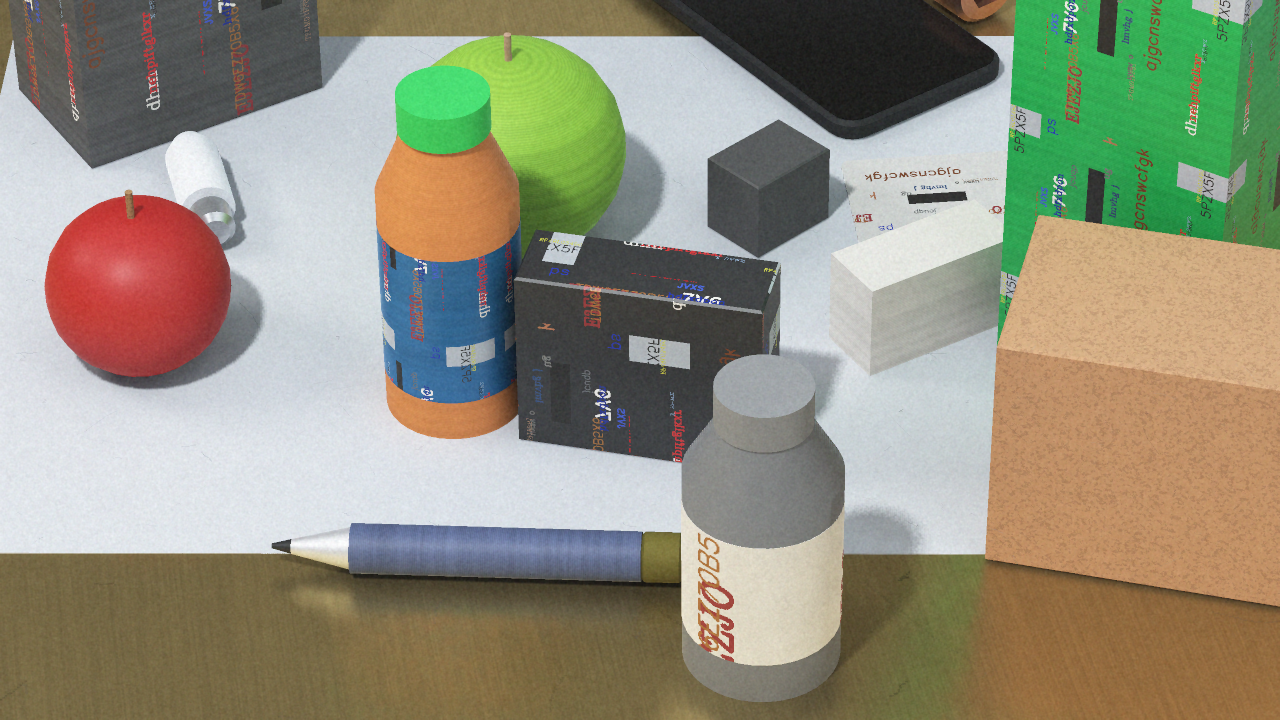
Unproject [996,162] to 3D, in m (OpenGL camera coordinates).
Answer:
(0.127, 0.070, -1.500)

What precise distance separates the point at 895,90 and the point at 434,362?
24.6cm

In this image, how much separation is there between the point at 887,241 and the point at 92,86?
291 mm

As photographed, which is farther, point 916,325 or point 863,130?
point 863,130

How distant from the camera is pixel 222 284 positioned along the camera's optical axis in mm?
1392

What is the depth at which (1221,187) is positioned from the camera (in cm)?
132.1

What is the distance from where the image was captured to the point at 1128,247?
1.317m

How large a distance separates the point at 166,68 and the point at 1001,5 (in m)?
0.313

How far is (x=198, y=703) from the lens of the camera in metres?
1.283

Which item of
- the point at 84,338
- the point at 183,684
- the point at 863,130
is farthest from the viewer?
the point at 863,130

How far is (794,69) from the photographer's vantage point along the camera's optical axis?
1.534 metres

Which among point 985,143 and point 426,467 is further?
point 985,143

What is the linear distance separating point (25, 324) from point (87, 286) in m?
0.066

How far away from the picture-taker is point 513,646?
4.272 ft

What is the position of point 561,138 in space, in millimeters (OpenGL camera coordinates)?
(-26, 74, -1413)

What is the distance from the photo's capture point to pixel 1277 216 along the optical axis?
4.495 feet

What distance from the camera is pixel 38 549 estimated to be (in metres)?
1.340
